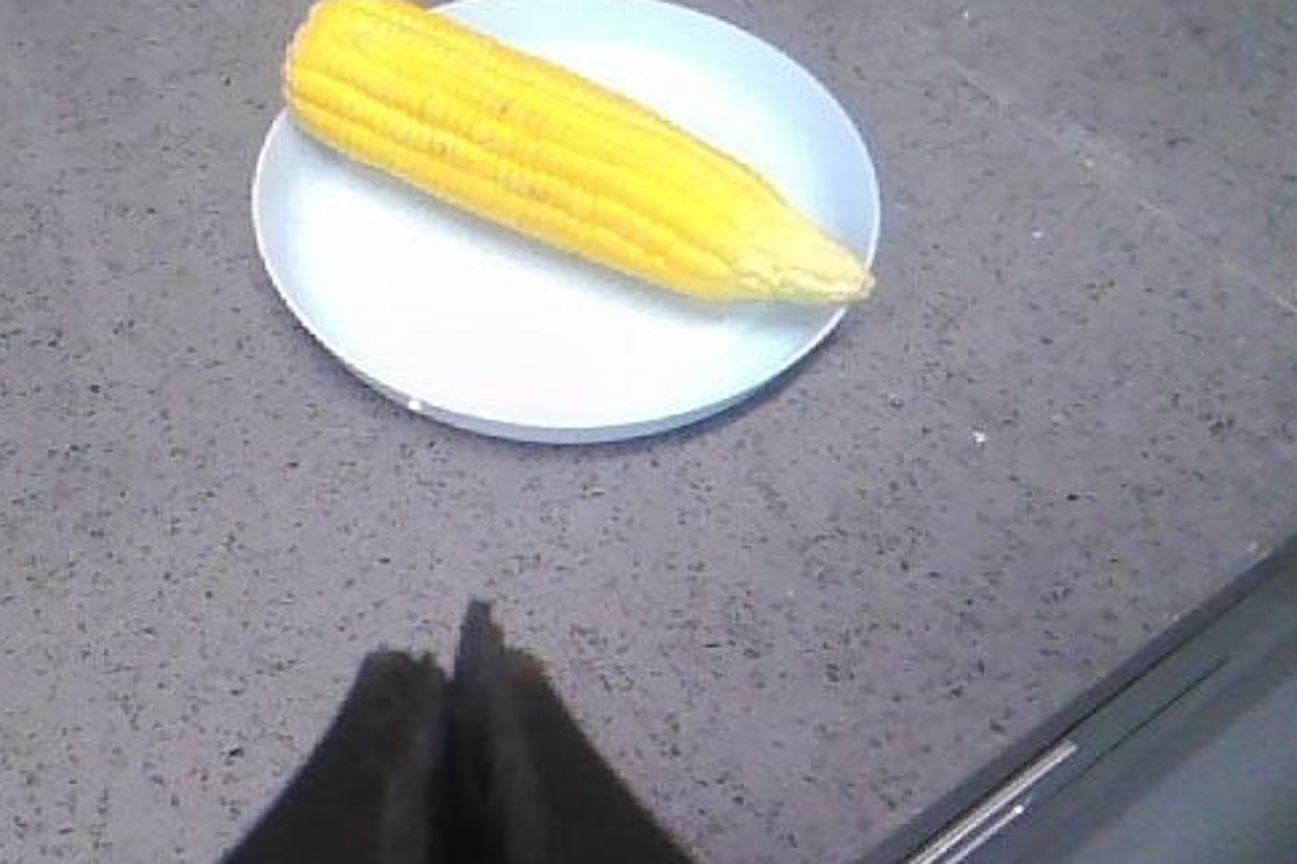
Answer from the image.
**Question:** Which side of the image centre has room free of the corn, right or left?
**Answer:** Right.

**Question:** Would someone who claims the corn lies left of the image centre be mistaken?
**Answer:** No.

